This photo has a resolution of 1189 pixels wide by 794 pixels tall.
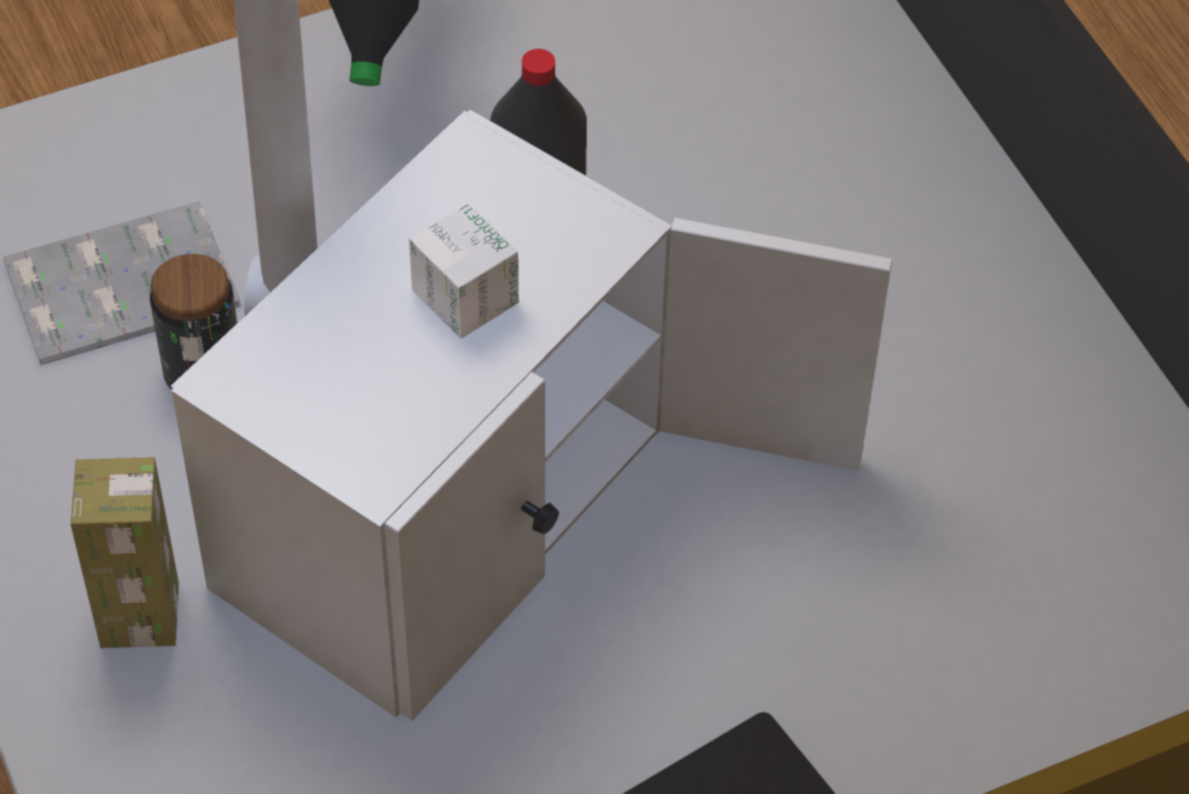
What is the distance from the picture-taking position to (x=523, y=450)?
2303 millimetres

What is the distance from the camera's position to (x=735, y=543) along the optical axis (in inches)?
99.38

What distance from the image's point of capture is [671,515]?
254.2cm

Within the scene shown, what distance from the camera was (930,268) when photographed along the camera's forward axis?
8.931 ft

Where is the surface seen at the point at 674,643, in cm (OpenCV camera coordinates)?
(7.1, 21.8, 245.9)

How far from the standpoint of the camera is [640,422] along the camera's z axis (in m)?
2.596

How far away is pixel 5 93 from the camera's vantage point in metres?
3.890

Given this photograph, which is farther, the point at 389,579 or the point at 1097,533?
the point at 1097,533

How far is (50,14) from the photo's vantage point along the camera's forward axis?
3.984 metres

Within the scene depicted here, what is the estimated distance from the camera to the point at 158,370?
2633 millimetres

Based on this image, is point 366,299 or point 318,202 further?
point 318,202

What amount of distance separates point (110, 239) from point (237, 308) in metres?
0.151

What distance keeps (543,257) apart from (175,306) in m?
0.376

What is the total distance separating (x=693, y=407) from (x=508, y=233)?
0.969ft

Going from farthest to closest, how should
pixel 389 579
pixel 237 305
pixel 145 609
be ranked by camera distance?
pixel 237 305, pixel 145 609, pixel 389 579

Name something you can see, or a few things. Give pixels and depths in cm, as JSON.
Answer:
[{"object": "book", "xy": [103, 280], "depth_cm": 268.6}]

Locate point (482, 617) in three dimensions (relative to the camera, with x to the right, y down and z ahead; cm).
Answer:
(-9.7, 19.2, 241.9)

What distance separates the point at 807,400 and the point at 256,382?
0.527 metres
